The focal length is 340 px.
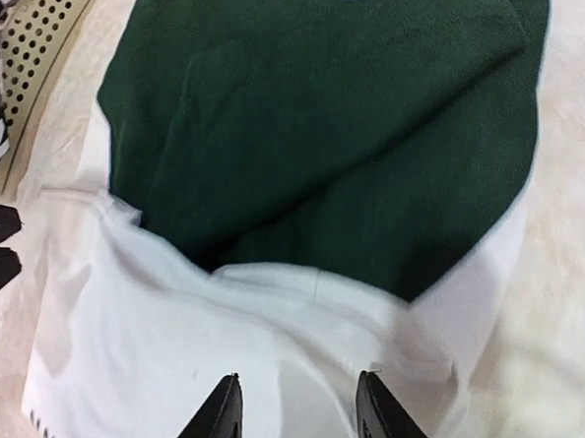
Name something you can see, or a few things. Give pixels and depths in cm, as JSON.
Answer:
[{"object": "perforated wall", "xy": [36, 31], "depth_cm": 25.4}]

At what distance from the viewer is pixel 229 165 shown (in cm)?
15.0

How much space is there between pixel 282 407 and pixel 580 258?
14.3cm

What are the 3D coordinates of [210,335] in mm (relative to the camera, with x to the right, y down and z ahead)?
(-37, 53, 143)

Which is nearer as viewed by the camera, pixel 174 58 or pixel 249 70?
pixel 249 70

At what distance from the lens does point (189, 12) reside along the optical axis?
194 mm

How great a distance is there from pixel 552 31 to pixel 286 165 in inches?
6.21

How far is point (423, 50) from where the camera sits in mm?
119

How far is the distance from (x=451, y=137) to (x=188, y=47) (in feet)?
0.54

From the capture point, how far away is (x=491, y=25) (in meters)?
0.11

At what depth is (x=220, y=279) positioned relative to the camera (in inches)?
5.87

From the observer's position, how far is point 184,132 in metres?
0.17

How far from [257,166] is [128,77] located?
114 mm

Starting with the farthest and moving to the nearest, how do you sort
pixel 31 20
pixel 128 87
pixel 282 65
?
pixel 31 20 > pixel 128 87 > pixel 282 65

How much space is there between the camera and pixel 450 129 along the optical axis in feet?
0.39

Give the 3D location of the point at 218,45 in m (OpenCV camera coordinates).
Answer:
(-0.043, -0.100, 0.174)

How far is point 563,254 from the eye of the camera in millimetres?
110

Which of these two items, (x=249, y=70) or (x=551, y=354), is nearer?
(x=551, y=354)
